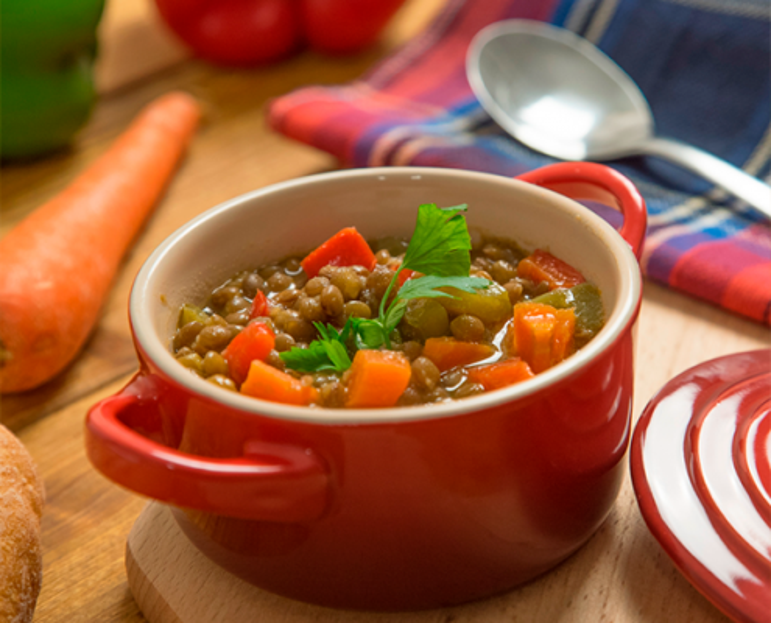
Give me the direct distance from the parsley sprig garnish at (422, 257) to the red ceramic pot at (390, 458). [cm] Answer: Roughly 6.6 centimetres in a straight line.
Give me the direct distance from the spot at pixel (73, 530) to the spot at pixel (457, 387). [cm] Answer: Roughly 10.2 centimetres in a straight line.
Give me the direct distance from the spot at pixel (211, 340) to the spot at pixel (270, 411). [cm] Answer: Roughly 5.1 centimetres in a straight line.
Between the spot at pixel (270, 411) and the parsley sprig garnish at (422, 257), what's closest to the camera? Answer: Pretty sure it's the spot at pixel (270, 411).
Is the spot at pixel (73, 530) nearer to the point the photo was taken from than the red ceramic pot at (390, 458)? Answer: No
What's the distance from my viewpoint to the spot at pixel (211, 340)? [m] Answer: 0.285 metres.
